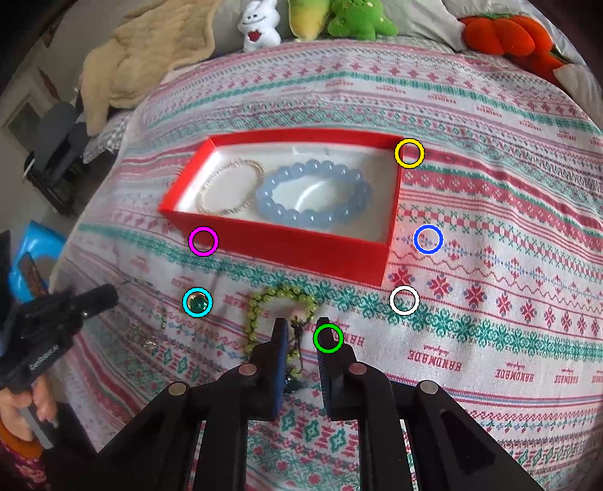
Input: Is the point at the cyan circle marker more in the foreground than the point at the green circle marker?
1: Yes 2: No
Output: 2
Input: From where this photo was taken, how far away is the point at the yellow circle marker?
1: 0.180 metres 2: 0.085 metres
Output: 1
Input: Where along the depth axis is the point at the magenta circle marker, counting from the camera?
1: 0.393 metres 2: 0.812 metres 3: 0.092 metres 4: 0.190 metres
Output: 4
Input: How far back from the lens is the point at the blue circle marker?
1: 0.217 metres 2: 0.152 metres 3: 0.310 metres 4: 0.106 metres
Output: 2
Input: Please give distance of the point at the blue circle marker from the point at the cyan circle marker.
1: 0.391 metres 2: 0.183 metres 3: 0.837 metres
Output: 2
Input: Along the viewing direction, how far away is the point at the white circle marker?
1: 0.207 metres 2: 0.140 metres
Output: 2
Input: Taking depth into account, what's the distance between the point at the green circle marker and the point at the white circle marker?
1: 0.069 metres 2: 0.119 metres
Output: 1
